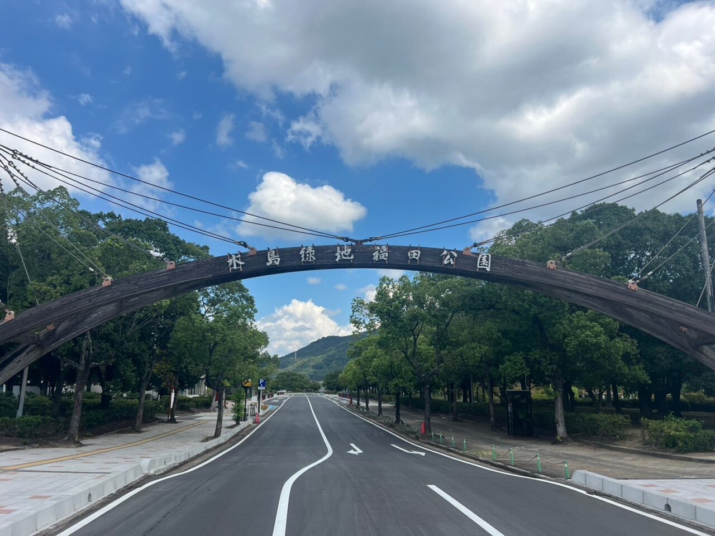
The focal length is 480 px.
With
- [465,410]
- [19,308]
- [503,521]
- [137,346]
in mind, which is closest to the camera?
[503,521]

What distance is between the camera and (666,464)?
1761 cm

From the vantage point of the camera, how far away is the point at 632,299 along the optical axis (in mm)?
16688

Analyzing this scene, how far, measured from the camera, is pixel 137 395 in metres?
50.5

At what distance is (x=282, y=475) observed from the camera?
1389 cm

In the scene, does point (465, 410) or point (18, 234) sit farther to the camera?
point (465, 410)

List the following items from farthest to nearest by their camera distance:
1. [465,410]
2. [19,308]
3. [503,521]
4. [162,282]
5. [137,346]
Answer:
[465,410]
[137,346]
[19,308]
[162,282]
[503,521]

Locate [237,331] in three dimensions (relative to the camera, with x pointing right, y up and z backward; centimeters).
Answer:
(-688, -362, -2736)

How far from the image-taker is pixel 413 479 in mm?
13148

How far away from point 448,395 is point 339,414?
1369 centimetres

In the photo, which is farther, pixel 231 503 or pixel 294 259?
pixel 294 259

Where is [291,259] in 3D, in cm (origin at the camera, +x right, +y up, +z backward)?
(-259, 32, -1888)

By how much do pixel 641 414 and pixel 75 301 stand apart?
35.7 meters

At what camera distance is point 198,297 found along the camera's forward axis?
29.3m

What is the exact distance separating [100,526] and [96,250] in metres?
17.9

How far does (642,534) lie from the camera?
7.85m

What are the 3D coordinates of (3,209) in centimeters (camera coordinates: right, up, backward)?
(-1859, 309, -2511)

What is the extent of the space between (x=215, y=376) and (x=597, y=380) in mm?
22462

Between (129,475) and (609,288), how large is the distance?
16188 mm

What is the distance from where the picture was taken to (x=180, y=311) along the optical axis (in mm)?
29531

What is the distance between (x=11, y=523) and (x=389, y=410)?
56.4 meters

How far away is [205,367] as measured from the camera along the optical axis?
26688 mm

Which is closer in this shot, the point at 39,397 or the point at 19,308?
the point at 19,308
